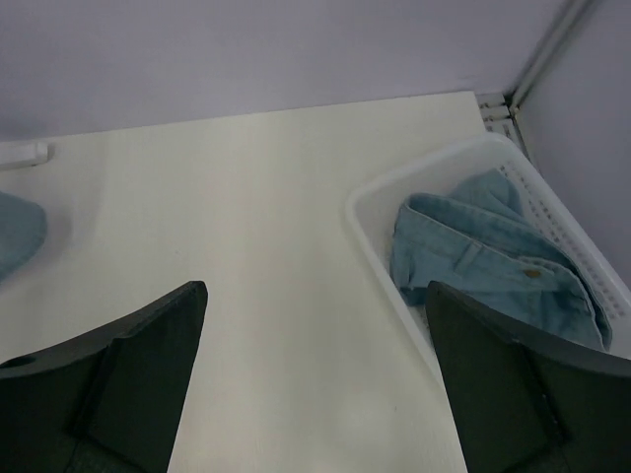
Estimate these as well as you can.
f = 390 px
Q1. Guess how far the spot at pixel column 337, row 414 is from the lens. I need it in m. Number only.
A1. 0.521

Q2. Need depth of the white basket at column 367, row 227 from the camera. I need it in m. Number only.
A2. 0.537

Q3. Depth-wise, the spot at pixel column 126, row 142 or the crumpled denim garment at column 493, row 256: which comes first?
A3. crumpled denim garment at column 493, row 256

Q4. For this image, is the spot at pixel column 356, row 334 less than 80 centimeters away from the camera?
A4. Yes.

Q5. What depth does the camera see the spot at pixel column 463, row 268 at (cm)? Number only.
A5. 49.0

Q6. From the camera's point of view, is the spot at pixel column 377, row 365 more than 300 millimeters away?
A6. Yes.

